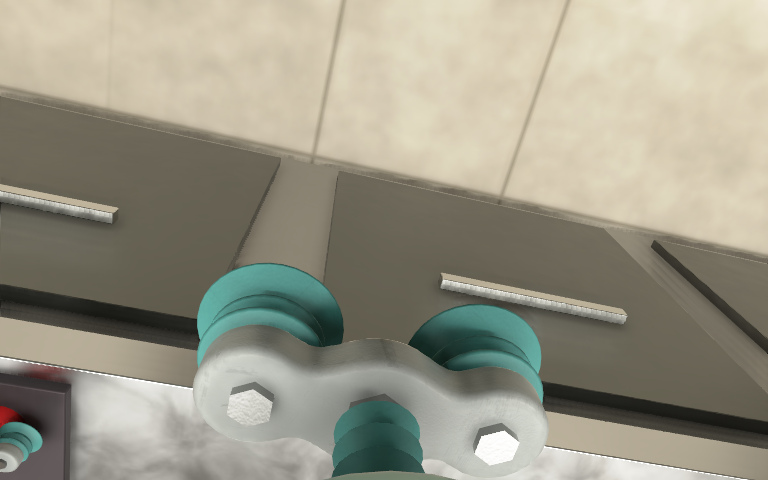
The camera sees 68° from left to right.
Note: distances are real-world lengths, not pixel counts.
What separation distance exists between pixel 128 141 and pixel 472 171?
0.730 meters

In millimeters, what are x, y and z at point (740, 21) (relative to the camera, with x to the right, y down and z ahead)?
(755, -463, 1196)

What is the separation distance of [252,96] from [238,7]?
0.588 ft

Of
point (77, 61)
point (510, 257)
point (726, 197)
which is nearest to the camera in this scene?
point (510, 257)

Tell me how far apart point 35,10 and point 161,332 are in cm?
91.6

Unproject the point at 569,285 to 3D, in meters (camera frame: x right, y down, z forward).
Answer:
(0.300, 0.074, 0.914)

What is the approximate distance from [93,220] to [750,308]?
1.083m

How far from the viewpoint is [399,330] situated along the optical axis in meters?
0.670

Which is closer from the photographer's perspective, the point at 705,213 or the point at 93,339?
the point at 93,339

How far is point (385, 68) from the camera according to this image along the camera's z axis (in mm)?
1211

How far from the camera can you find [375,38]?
118.5 centimetres

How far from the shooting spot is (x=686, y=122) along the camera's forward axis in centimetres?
128.1

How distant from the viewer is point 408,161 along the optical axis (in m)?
1.297

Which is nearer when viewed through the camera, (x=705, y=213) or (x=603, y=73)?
(x=603, y=73)

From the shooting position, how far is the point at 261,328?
0.108m

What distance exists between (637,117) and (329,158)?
2.304 feet

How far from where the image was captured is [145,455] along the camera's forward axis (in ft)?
1.599

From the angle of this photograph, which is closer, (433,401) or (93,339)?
(433,401)

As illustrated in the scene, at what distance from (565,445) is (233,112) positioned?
99.8 cm

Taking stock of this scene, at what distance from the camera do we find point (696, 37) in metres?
1.206

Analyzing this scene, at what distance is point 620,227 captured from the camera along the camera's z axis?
138.4cm

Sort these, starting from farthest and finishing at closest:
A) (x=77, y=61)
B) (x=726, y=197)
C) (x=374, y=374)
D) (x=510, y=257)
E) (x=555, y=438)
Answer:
(x=726, y=197)
(x=77, y=61)
(x=510, y=257)
(x=555, y=438)
(x=374, y=374)

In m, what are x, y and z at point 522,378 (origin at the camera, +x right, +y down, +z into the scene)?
(0.028, 0.028, 0.115)
